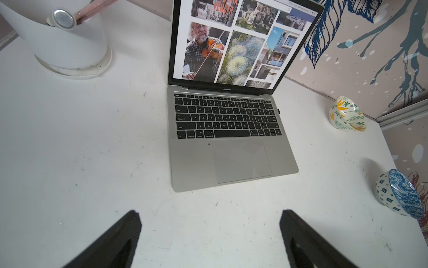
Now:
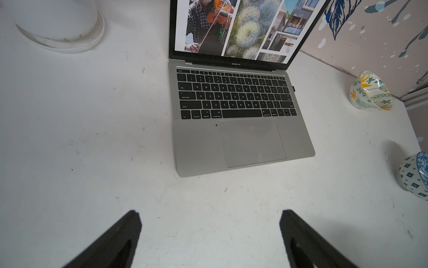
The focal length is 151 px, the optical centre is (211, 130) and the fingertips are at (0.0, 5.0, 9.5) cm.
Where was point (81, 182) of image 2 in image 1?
[83, 196]
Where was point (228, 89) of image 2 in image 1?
[220, 112]
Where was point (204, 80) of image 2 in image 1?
[199, 103]
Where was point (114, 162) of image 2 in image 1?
[114, 178]
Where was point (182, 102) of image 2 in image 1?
[178, 123]
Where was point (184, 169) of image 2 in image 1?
[179, 184]
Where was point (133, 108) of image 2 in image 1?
[134, 128]
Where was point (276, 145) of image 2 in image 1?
[263, 162]
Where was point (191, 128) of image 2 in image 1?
[186, 146]
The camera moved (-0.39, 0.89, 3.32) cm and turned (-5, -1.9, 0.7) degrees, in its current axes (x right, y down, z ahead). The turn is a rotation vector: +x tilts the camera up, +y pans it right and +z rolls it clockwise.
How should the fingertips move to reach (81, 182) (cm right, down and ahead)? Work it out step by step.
Match in image 1: (83, 196)
Lens distortion: small
With the camera's turn undone = (83, 196) rotated by (5, 1.9, -0.7) degrees = (96, 181)
Disparity in x = 96 − 81 = 15 px
Pixels from centre = 96 − 211 = -115 px
Depth = (focal length × move right − pixels from centre × move ahead) ÷ disparity = (151 × (-0.39) − (-115) × 3.32) ÷ 15 = (-58.89 − (-381.8)) ÷ 15 = 322.91 ÷ 15 = 21.5 cm
Right of the camera ≈ -18.5 cm
Down from the camera ≈ 6.9 cm
Offset = (right, down, depth) − fingertips = (-18.5, 6.9, 21.5) − (0.0, 5.0, 9.5) = (-18.5, 1.9, 12.0) cm
Between the fingers? no
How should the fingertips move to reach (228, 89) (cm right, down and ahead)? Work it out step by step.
Match in image 1: (220, 112)
Lens distortion: small
With the camera's turn undone = (220, 112) rotated by (5, 1.9, -0.7) degrees = (225, 98)
Disparity in y = 98 − 89 = 9 px, too small to triangulate
Depth by eye ≈ 32.4 cm
Right of the camera ≈ 3.8 cm
Down from the camera ≈ -8.3 cm
Offset = (right, down, depth) − fingertips = (3.8, -8.3, 32.4) − (0.0, 5.0, 9.5) = (3.8, -13.3, 22.9) cm
Between the fingers? no
